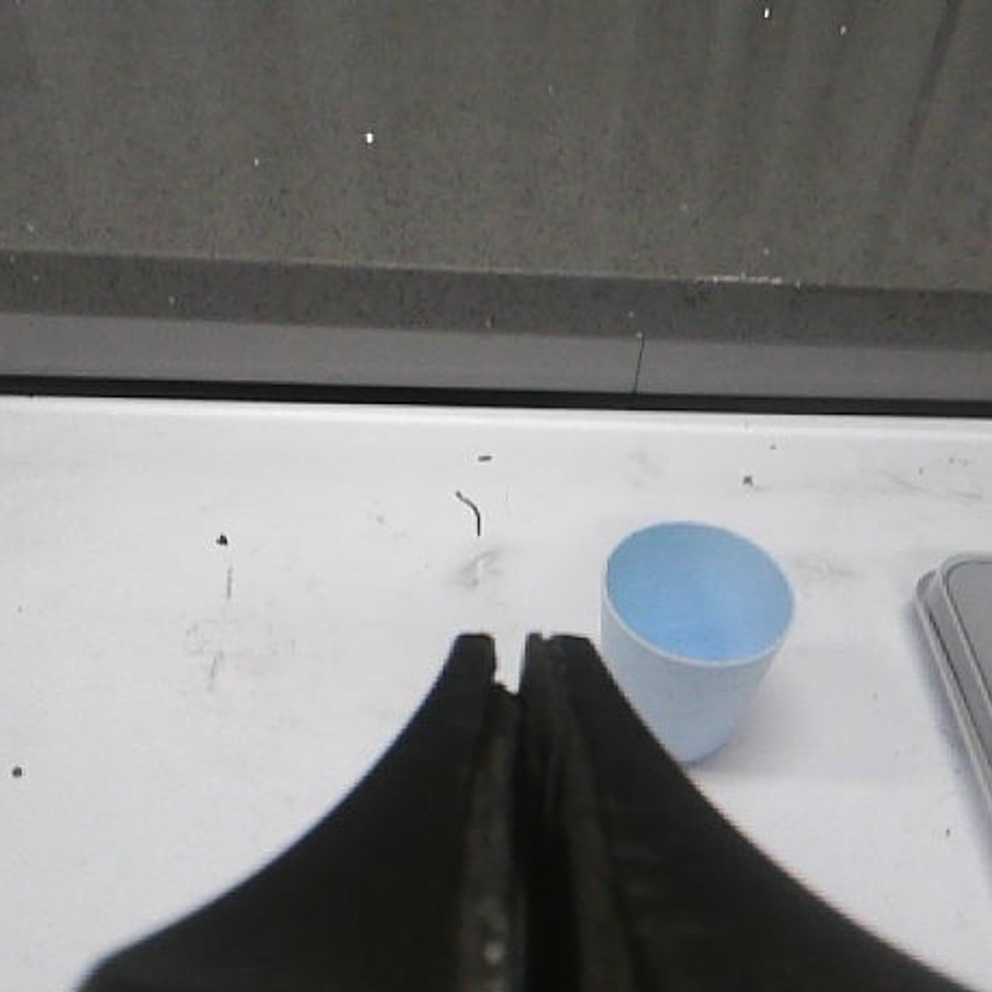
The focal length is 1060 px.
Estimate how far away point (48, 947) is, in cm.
37.6
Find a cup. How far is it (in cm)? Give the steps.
Location: (696, 599)
Edges: (604, 588), (762, 677)
Apparent size = sqrt((762 - 604)**2 + (677 - 588)**2) = 181 px
True size ~ 7.3 cm
Depth = focal length * true size / apparent size = 1060 * 7.3 / 181 = 42.8 cm
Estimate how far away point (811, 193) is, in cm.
64.5
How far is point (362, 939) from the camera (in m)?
0.063
